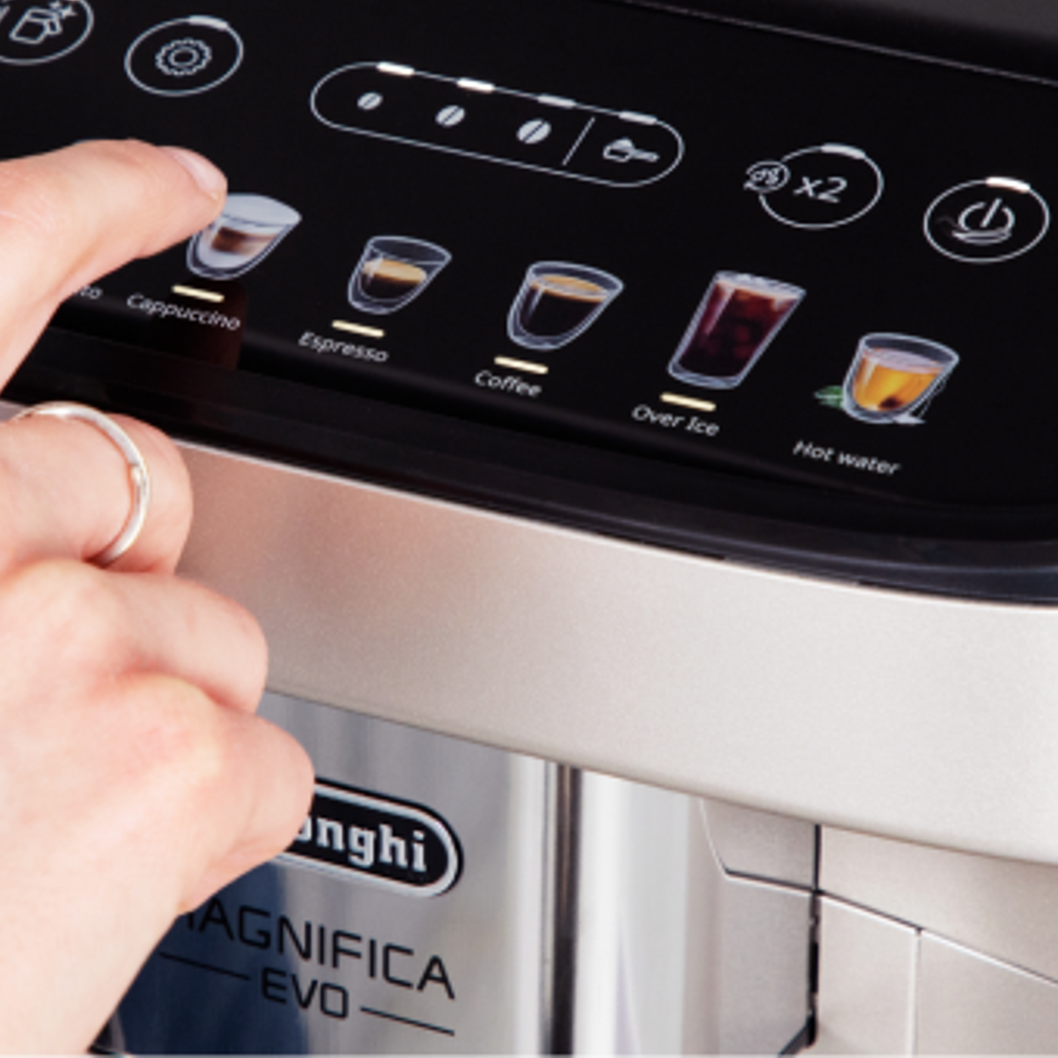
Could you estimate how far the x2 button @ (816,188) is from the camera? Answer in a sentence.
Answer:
From the lens, the x2 button @ (816,188) is about 483 millimeters away.
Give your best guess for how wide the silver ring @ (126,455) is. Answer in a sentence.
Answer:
The physical width of the silver ring @ (126,455) comes out to 17 millimeters.
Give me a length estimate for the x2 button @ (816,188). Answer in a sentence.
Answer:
The longest side of the x2 button @ (816,188) is approximately 16 millimeters.
